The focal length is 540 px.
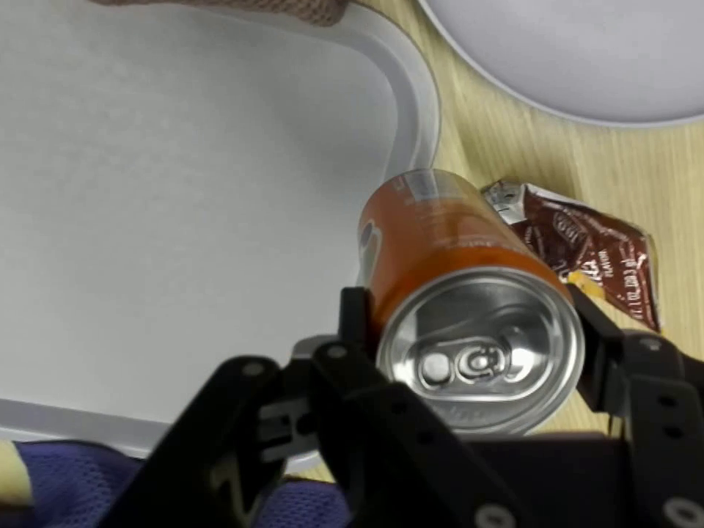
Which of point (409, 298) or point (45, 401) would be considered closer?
point (409, 298)

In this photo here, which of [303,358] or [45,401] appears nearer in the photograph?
[303,358]

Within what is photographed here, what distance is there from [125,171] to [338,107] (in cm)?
11.7

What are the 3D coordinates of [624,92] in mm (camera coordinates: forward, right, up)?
(262, 135, 85)

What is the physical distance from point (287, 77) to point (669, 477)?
0.236m

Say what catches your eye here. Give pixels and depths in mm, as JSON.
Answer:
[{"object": "orange soda can", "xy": [444, 219], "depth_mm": 161}]

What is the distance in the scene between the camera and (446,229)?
15.4 cm

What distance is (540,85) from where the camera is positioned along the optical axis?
25.8cm

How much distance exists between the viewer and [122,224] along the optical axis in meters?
0.299

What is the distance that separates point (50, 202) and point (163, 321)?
0.092 m

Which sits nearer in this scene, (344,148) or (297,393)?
(297,393)

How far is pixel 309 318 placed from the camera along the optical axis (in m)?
0.329

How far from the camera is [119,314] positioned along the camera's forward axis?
12.89 inches

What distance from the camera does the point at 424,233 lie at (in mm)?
157

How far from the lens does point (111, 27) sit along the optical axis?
0.250m

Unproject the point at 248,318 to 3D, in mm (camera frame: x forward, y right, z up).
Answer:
(329, -63, -33)

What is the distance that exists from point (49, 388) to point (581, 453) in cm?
35.9

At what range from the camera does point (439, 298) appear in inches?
5.44
